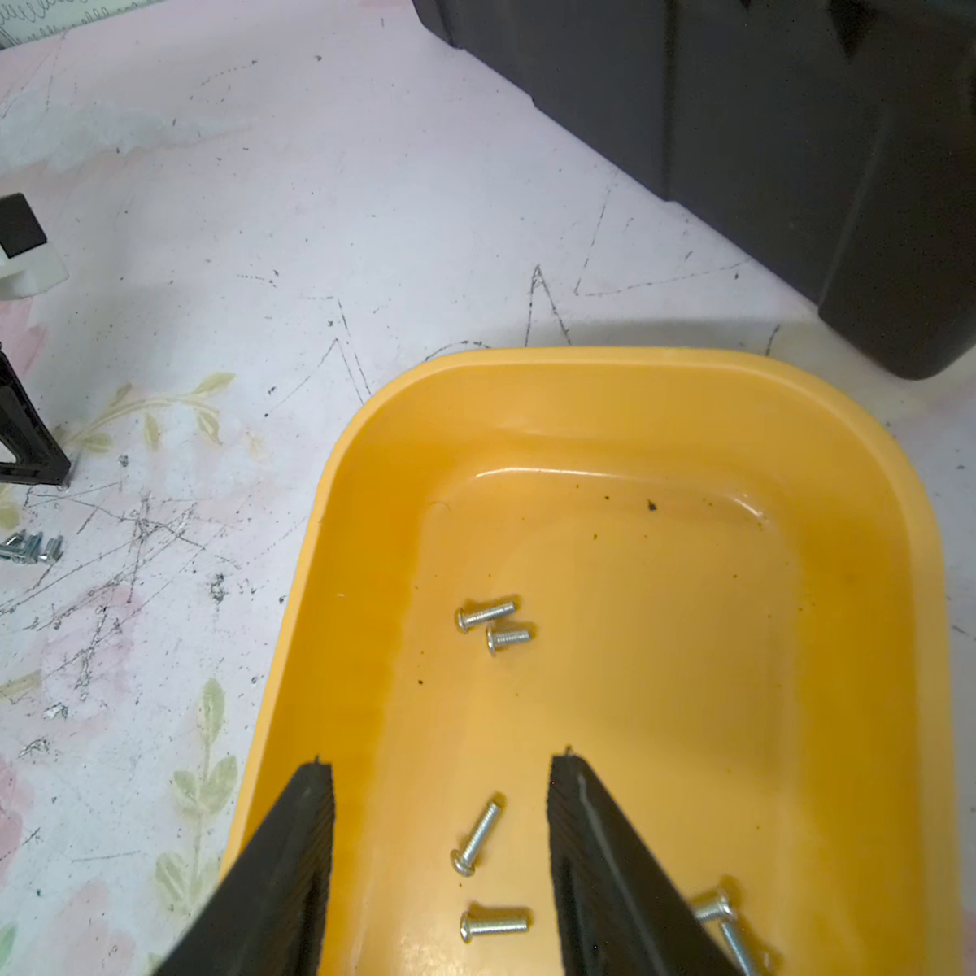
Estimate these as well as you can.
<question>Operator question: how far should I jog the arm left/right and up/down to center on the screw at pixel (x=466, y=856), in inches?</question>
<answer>right 0.4, then down 4.1</answer>
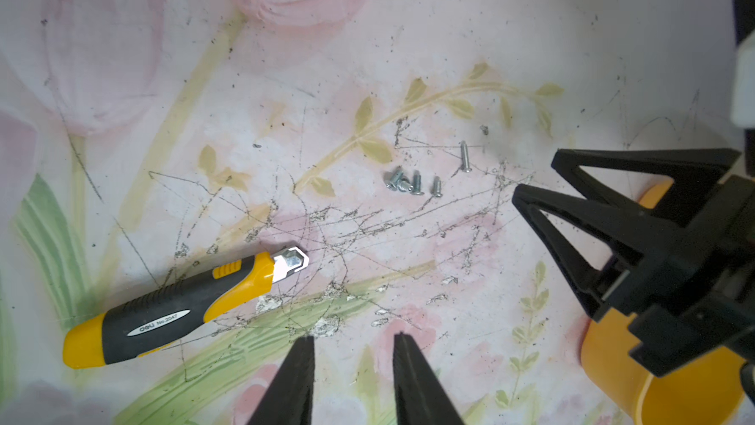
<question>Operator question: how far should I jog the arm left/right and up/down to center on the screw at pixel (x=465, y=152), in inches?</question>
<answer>right 3.7, then up 0.3</answer>
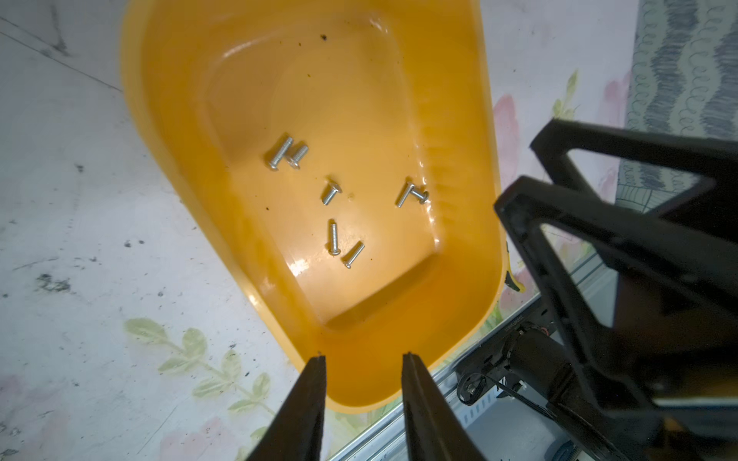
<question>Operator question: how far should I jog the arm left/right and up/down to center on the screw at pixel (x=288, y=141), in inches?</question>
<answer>left 1.9, then up 2.3</answer>
